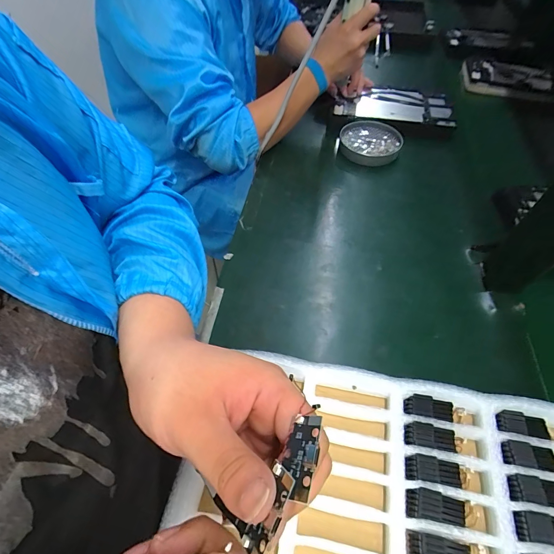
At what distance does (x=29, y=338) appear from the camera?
0.587 feet

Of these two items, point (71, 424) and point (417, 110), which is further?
point (417, 110)

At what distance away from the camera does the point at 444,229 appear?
494 millimetres

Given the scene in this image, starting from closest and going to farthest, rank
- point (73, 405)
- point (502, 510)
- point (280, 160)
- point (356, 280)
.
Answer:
point (73, 405), point (502, 510), point (356, 280), point (280, 160)

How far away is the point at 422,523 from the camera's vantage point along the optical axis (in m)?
0.236

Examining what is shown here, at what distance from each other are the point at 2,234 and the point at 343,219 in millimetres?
431

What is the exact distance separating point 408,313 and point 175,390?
1.074 ft

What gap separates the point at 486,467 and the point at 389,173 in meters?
0.486

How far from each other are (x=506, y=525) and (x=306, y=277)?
0.302 m

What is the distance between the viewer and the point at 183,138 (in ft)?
1.758

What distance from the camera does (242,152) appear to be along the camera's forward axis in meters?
0.548

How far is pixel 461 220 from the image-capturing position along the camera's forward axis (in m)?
0.501

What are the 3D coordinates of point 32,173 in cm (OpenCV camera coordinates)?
(-14.5, -6.2, 19.0)

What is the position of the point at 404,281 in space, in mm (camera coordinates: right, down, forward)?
(176, 6, 439)

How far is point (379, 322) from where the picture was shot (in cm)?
39.6

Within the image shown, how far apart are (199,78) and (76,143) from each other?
32.1cm

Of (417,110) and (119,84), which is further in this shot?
(417,110)

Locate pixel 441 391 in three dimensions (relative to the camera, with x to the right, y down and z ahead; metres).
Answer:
(0.150, 0.104, 0.291)

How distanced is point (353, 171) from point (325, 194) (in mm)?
90

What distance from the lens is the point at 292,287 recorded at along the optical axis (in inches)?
16.72

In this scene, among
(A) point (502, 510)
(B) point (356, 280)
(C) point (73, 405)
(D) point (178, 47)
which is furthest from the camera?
(D) point (178, 47)

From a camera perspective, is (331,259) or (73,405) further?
(331,259)

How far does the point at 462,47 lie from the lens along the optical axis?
1.039 m
